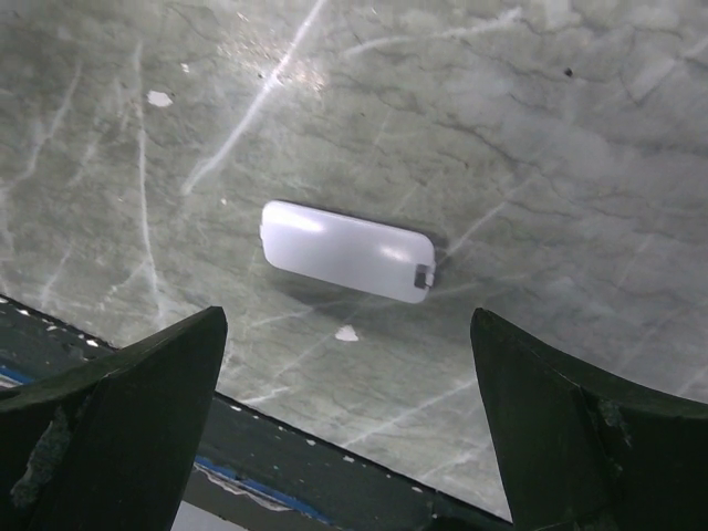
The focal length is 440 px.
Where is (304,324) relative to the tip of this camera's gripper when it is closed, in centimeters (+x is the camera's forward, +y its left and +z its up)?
(2.7, 1.8, -0.6)

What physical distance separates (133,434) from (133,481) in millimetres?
10

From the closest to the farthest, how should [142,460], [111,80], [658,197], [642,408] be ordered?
[642,408]
[142,460]
[658,197]
[111,80]

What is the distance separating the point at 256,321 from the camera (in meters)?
0.183

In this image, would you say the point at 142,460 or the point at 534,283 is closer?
the point at 142,460

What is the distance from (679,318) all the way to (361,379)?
0.117m

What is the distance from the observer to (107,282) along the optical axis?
0.633 ft

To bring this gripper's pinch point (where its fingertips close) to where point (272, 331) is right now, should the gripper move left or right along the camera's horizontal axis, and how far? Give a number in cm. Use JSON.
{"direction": "left", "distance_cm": 3.2}

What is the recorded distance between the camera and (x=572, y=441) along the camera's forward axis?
3.00 inches

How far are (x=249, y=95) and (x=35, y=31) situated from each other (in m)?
0.074

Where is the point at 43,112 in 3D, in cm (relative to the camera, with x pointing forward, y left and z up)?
(15.3, 11.3, 5.4)

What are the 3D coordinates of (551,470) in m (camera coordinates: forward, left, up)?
(0.085, -0.037, -0.041)

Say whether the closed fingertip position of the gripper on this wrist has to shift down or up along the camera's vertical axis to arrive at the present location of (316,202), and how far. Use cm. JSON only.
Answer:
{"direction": "up", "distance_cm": 3.9}

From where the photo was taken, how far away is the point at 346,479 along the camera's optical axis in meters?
0.226

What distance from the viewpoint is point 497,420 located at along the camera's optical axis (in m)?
0.119

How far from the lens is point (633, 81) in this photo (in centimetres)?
10.6

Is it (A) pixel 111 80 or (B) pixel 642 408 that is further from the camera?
(A) pixel 111 80

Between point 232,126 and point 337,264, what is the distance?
57 mm

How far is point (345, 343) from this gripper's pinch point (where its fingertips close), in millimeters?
31

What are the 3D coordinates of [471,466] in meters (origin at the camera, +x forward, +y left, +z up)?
(0.199, -0.050, -0.093)

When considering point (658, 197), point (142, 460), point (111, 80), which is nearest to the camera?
point (142, 460)

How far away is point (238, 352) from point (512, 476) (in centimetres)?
13.0

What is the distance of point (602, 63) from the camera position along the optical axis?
10.6 cm

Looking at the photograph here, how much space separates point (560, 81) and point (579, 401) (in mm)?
80

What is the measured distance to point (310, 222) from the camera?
14.8 centimetres

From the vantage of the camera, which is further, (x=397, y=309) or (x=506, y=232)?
(x=397, y=309)

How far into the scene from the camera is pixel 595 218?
126 mm
